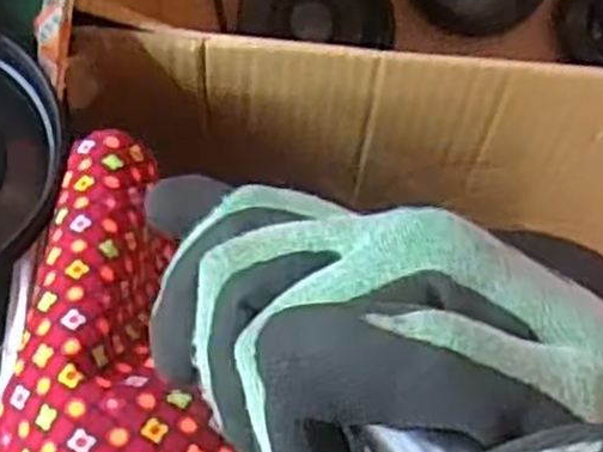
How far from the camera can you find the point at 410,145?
19.82 inches

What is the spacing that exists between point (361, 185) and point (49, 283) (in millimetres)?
251

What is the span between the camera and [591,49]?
825mm

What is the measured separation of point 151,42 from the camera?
44.6cm

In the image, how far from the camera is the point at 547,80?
0.454m

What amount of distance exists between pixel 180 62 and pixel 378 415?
0.300 metres

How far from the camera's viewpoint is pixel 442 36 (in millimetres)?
814

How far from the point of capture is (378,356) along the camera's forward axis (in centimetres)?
18.4

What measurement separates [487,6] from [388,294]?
0.640m

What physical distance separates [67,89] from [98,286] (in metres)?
0.155

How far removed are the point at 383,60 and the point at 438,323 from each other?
11.13 inches

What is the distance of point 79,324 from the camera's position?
0.312 meters

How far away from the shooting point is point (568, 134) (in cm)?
49.0

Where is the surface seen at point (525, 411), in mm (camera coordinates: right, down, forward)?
(43, 35, 186)

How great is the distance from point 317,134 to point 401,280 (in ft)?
0.970

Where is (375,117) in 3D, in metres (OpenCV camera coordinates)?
(0.037, -0.056, 0.482)

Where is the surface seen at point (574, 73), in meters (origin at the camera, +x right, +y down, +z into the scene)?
(0.129, -0.073, 0.453)

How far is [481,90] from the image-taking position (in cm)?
46.0
